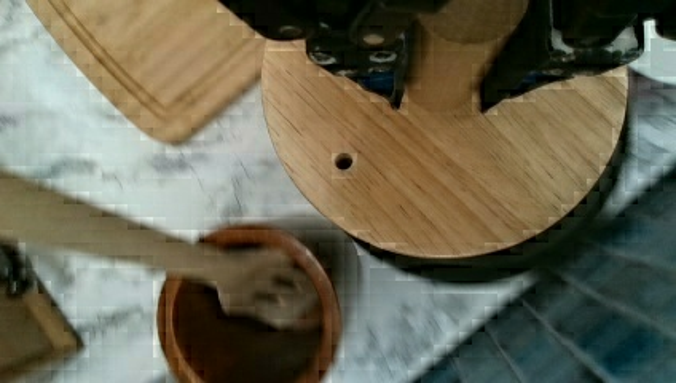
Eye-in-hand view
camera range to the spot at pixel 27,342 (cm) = 36
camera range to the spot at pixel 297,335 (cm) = 34
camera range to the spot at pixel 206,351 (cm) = 26
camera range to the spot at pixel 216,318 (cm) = 29
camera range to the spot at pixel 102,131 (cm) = 40
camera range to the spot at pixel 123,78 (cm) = 38
